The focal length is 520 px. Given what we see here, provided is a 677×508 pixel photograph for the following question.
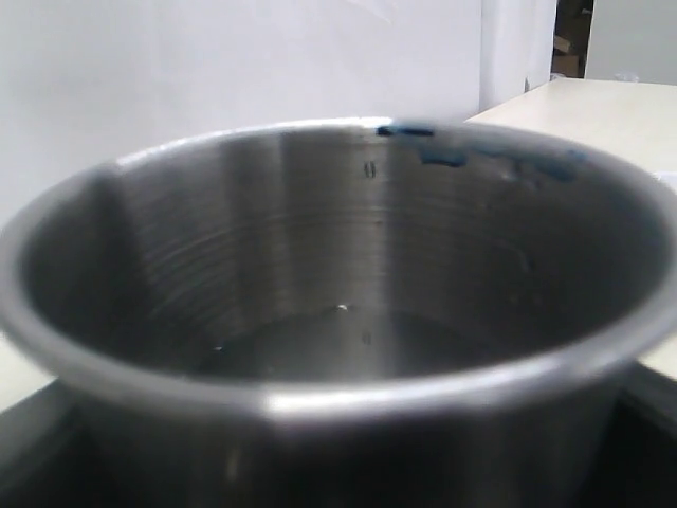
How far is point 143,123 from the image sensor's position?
0.31 meters

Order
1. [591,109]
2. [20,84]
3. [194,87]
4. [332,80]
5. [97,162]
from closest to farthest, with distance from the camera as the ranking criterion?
[20,84] < [97,162] < [194,87] < [332,80] < [591,109]

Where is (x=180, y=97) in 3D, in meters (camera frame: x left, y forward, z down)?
(0.098, 0.328, -0.083)

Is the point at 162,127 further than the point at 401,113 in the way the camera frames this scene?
No

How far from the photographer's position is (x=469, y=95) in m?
0.65

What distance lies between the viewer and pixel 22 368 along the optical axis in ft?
0.78

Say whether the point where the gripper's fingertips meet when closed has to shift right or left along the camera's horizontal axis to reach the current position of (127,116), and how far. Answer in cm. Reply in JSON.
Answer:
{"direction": "left", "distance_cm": 12.3}

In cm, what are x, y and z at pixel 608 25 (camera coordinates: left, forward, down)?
(-117.7, 227.6, -88.2)

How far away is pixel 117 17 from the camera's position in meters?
0.29

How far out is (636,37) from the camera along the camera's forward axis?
221.0cm

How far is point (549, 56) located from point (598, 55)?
177.3cm

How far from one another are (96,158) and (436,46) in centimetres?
39.8

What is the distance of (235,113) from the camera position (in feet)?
1.20

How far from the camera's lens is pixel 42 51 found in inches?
10.26

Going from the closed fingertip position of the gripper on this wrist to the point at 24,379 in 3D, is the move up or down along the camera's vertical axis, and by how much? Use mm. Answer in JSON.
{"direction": "down", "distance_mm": 34}

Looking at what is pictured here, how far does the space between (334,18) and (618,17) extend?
2313 mm

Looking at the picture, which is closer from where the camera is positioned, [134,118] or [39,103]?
[39,103]

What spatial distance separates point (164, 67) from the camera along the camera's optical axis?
0.31m

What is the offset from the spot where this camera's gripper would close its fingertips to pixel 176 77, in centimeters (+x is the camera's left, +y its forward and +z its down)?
(10.0, 20.3, -12.5)

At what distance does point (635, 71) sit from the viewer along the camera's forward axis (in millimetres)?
2200

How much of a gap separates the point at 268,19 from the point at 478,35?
1.165 feet

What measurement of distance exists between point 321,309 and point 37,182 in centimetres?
19.9

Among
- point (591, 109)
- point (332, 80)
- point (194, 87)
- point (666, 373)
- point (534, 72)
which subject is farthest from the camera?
point (534, 72)

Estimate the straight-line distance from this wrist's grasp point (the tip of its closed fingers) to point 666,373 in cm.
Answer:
16.5

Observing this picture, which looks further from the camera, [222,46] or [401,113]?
[401,113]

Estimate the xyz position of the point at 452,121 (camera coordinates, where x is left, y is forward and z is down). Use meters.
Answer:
(-0.140, 0.633, -0.132)

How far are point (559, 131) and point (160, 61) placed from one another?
0.43 m
